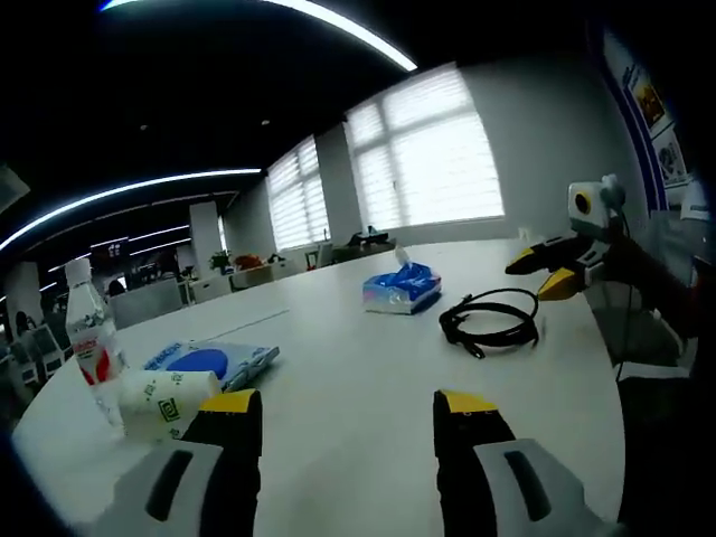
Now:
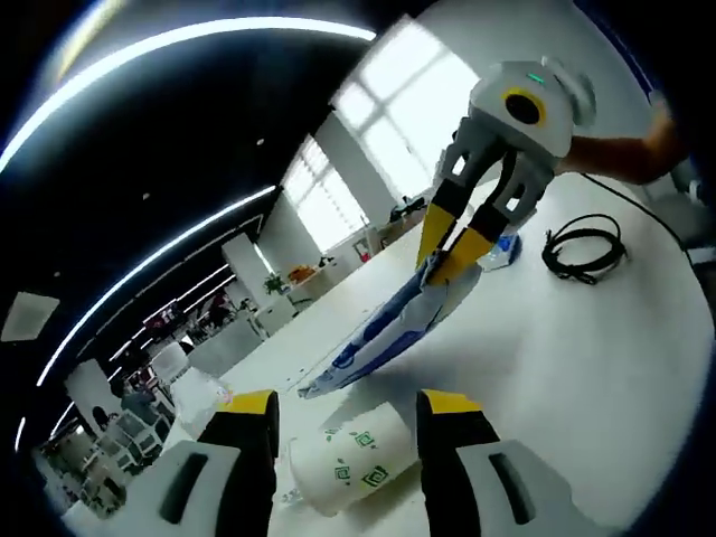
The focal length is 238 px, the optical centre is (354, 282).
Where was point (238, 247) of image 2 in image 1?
[204, 214]
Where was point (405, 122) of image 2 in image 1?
[402, 159]
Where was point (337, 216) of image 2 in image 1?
[303, 221]
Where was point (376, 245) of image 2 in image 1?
[326, 261]
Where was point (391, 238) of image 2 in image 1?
[342, 259]
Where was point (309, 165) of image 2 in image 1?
[299, 163]
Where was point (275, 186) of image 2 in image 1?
[261, 170]
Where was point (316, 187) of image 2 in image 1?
[296, 186]
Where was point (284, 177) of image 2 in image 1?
[273, 165]
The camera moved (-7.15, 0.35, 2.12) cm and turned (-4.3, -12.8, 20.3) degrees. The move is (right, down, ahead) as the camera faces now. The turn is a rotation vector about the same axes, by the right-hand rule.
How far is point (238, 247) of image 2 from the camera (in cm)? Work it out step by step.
Same point in image 1: (204, 214)
Lens distortion: too large to triangulate
Estimated depth ≈ 532.0 cm
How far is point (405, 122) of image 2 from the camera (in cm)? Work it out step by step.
Same point in image 1: (402, 159)
Lens distortion: too large to triangulate
Estimated depth ≈ 224.0 cm
